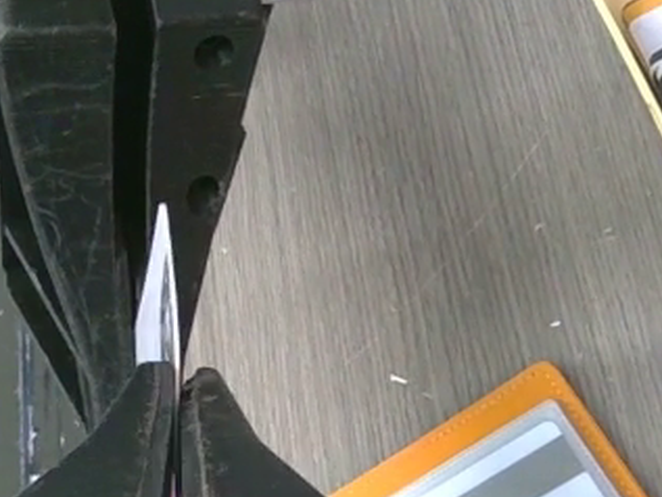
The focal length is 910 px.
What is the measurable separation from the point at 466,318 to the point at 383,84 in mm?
104

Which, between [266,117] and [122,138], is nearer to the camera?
[122,138]

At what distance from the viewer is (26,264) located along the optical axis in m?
0.215

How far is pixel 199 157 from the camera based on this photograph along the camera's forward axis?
187mm

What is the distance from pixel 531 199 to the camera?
32.8cm

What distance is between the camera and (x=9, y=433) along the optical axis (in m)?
0.408

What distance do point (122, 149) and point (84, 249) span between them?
0.022m

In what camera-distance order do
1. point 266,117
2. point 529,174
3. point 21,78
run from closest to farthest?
point 21,78, point 529,174, point 266,117

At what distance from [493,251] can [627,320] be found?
5.0 centimetres

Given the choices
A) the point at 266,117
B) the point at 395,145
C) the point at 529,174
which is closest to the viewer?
the point at 529,174

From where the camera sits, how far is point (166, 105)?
17.6 cm

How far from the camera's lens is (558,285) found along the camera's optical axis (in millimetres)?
315

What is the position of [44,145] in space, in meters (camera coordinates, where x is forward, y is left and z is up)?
(0.172, 0.056, 0.020)

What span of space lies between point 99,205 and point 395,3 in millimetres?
229

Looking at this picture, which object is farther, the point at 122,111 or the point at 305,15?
the point at 305,15

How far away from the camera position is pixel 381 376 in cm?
33.4

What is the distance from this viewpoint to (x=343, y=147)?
1.219ft

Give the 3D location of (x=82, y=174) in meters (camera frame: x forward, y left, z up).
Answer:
(0.178, 0.050, 0.015)

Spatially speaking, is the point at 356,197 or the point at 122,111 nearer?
the point at 122,111

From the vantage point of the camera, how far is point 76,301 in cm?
18.7

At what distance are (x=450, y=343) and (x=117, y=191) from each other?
169mm

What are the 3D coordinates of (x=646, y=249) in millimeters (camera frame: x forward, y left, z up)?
(305, -98, -1)

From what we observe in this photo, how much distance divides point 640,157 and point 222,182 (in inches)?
6.84
